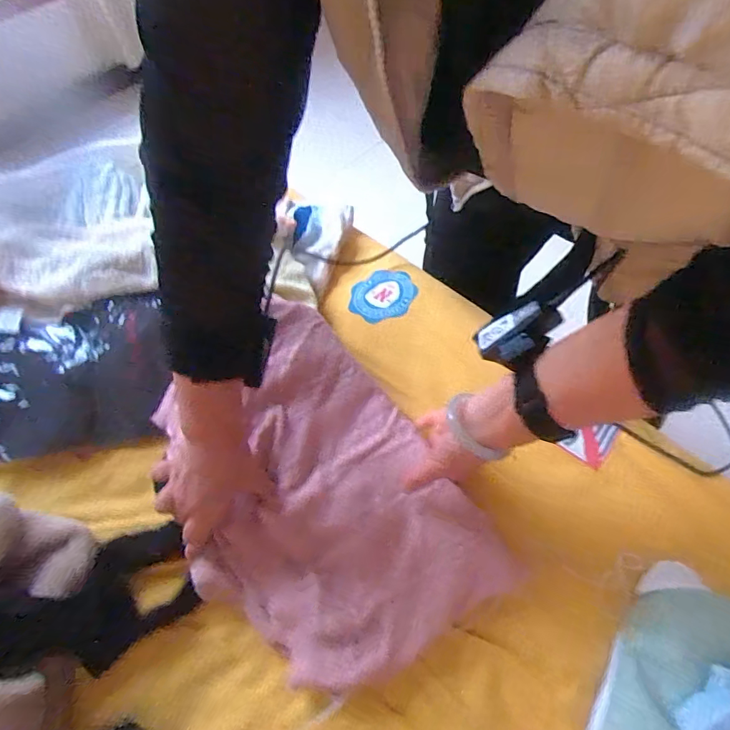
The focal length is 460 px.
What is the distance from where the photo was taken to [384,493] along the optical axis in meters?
0.471

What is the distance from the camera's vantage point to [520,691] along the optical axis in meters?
0.415

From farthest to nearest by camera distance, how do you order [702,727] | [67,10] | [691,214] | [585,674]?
1. [67,10]
2. [585,674]
3. [702,727]
4. [691,214]

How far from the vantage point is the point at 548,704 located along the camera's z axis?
1.342 ft

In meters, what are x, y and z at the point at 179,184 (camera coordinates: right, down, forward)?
(-0.125, -0.122, 0.308)

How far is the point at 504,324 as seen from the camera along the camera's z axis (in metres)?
0.390

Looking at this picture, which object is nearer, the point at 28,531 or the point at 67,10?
the point at 28,531

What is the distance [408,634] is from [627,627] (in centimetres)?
19.8

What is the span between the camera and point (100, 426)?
0.523m

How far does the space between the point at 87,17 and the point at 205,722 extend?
1.957m

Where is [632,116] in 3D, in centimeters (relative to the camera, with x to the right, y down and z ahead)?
(7.4, -6.9, 12.6)

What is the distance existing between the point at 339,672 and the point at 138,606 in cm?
20.6

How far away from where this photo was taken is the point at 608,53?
0.122m

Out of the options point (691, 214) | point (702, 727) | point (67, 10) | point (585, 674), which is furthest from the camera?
point (67, 10)

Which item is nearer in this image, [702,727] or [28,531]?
[702,727]

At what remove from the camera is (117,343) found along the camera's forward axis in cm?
52.0

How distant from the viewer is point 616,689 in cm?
39.0

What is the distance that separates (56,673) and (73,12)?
184.6 centimetres

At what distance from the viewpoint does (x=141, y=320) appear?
20.59 inches

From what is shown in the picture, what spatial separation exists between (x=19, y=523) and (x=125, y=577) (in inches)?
4.55

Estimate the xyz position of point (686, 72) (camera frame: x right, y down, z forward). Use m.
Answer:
(0.076, -0.069, 0.108)

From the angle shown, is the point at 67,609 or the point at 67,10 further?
the point at 67,10

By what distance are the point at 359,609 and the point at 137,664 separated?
0.694ft
